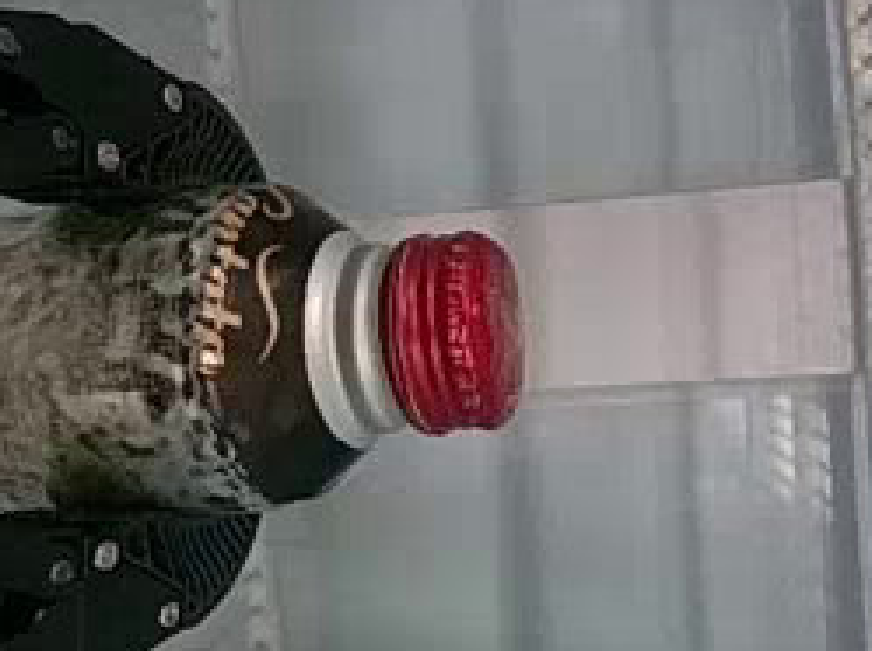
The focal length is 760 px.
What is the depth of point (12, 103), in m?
0.120
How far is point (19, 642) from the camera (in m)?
0.111
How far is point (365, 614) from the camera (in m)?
0.376
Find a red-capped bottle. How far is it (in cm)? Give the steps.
Pixel: (166, 358)
Opposite edges: (201, 194), (201, 509)
Size in pixels = 509 - 194 = 315 px
Actual size: about 5.9 cm
Depth = focal length * actual size / size in pixels = 760 * 5.9 / 315 = 14.2 cm
